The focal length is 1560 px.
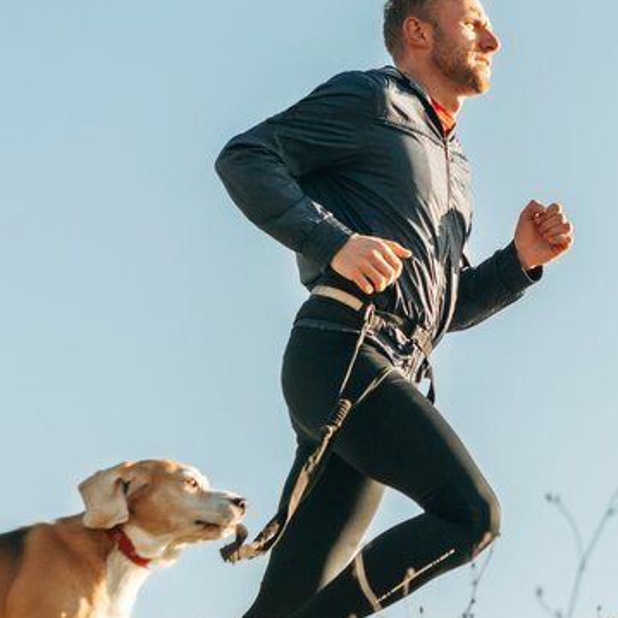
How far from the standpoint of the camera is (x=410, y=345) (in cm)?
602

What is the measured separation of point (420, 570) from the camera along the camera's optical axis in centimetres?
558

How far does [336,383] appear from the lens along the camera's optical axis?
18.7 ft

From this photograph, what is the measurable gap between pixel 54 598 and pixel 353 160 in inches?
109

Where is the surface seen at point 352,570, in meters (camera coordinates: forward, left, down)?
(5.67, -0.16, 0.95)

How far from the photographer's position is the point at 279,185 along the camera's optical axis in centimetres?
580

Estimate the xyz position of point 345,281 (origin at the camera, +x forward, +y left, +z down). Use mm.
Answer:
(5836, -135, -103)

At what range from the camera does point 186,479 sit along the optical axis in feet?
25.4

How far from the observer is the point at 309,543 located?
598 cm

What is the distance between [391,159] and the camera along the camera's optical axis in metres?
6.07

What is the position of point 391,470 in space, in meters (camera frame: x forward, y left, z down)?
(5.68, -0.30, 0.59)

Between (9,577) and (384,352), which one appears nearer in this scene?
(384,352)

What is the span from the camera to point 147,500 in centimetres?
773

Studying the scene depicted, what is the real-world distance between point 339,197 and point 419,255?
1.28 ft

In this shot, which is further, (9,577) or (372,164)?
(9,577)

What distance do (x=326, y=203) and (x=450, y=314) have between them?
69cm

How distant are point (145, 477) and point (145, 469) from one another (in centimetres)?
5

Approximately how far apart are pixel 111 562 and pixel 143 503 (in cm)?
33

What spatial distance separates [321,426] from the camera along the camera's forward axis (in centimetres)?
578

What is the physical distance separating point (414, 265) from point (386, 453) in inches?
30.2
